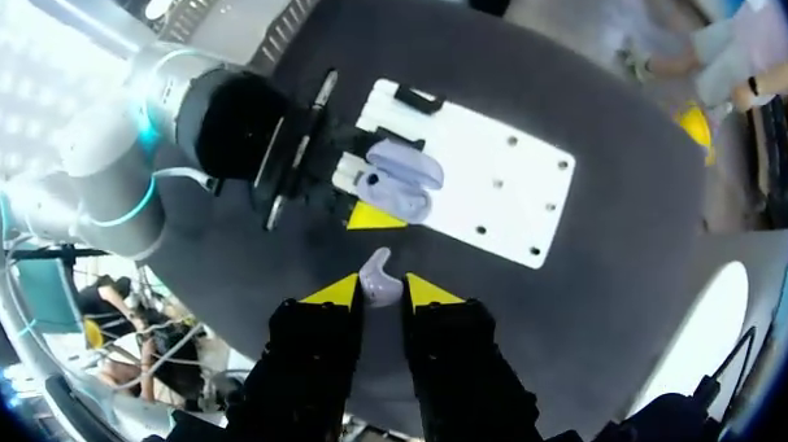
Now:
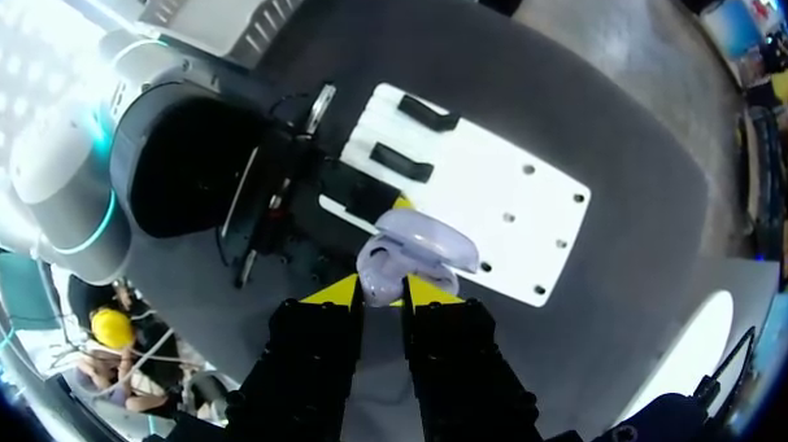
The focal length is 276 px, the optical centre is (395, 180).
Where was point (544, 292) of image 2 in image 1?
[539, 253]
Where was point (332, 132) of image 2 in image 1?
[341, 122]
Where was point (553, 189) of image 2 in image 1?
[538, 158]
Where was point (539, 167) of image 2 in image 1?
[522, 139]
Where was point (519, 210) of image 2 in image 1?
[507, 177]
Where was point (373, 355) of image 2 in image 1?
[385, 322]
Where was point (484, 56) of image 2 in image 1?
[466, 49]
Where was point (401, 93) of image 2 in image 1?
[396, 86]
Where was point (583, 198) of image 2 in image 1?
[567, 165]
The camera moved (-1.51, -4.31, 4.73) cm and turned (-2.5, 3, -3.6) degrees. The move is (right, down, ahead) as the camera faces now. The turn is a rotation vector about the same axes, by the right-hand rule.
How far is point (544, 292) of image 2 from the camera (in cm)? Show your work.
Match in image 1: (539, 253)
Lens distortion: too large to triangulate
Estimated depth ≈ 27.2 cm
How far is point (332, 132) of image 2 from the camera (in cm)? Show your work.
Match in image 1: (341, 122)
Lens distortion: small
Without the rotation = (341, 122) rotated by (2.5, -3, 3.6) degrees = (329, 105)
Disparity in y = 105 - 132 = -27 px
Pixels from centre = 105 - 180 = -75 px
Depth = (focal length × move down - pixels from centre × move ahead) / disparity = (276 × (-4.31) - (-75) × 4.73) / (-27) = (-1189.56 - (-354.75)) / (-27) = -834.81 / (-27) = 30.9 cm
